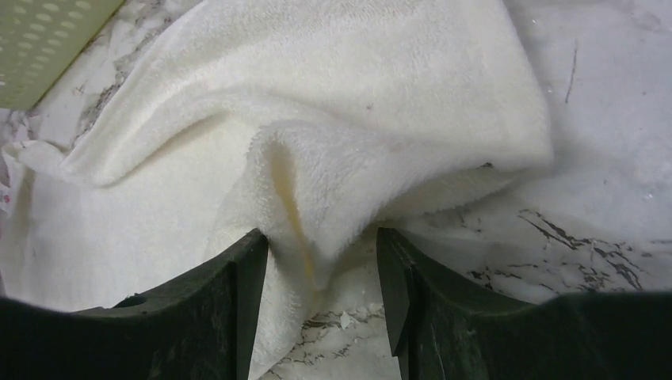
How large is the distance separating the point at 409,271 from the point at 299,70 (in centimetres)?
12.6

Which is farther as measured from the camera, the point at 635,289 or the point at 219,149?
the point at 219,149

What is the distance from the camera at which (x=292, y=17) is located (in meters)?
0.180

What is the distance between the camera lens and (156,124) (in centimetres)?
22.4

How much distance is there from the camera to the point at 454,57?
0.136 meters

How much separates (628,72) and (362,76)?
9.7cm

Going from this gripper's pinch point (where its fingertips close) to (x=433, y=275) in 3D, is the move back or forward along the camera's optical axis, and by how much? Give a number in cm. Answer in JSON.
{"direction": "back", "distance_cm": 5.9}

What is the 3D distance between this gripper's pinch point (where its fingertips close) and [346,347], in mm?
61

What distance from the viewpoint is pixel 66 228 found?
0.345 metres

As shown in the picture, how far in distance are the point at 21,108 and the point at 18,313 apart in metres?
0.481

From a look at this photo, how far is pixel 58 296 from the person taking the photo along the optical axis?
0.359 meters

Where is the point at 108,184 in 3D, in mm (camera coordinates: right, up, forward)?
(-199, 6, 294)

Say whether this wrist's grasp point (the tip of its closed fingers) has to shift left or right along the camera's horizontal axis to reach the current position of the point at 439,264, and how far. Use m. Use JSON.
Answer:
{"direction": "right", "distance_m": 0.036}

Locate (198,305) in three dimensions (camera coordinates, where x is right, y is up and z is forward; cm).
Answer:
(-3.1, -2.5, 7.4)

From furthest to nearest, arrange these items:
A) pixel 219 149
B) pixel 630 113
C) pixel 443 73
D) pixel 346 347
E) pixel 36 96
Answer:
pixel 36 96
pixel 219 149
pixel 346 347
pixel 443 73
pixel 630 113

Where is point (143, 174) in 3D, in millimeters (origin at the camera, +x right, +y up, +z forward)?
(-150, 14, 263)

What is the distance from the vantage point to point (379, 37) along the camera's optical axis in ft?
0.506

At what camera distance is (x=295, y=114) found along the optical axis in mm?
172

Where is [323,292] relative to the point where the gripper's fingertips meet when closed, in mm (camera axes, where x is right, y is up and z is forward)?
(-1, -32, 24)

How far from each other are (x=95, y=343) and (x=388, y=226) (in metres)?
0.120

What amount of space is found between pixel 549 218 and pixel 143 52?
28.9 cm

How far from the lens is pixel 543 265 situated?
0.121 meters

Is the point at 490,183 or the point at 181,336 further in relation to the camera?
the point at 490,183

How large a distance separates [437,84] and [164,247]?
0.702 feet

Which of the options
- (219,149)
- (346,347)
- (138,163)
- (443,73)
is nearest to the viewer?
(443,73)

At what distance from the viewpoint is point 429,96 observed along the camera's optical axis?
0.142 m

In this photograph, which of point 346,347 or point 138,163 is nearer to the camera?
point 346,347
